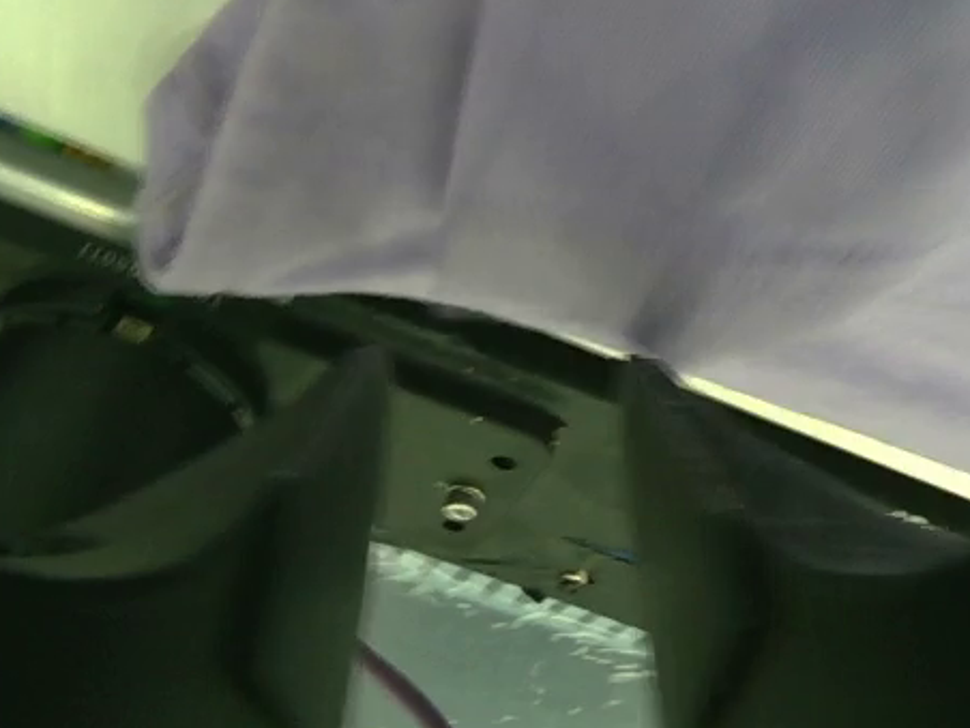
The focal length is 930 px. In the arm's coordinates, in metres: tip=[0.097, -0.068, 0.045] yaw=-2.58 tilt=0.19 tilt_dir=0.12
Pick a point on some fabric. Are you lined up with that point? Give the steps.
Fabric: pixel (842, 69)
Where the gripper would land: (531, 227)
Offset right in the image ~ 0.046 m
Offset up in the image ~ 0.042 m
Image right, in the arm's axes = (cos(yaw), sin(yaw)) = (cos(-2.58), sin(-2.58)) = (-0.846, -0.533)
Image up, in the arm's axes = (-sin(yaw), cos(yaw)) = (0.533, -0.846)
Move = offset right * image right + offset up * image up = 0.046 * (-0.846, -0.533) + 0.042 * (0.533, -0.846) = (-0.017, -0.060) m
New position = tip + move = (0.097, -0.068) + (-0.017, -0.060) = (0.080, -0.128) m
Distance to move = sqrt((-0.017)**2 + (-0.060)**2) = 0.062 m
Lined up (within 0.02 m)? 0.062 >= 0.02, so no
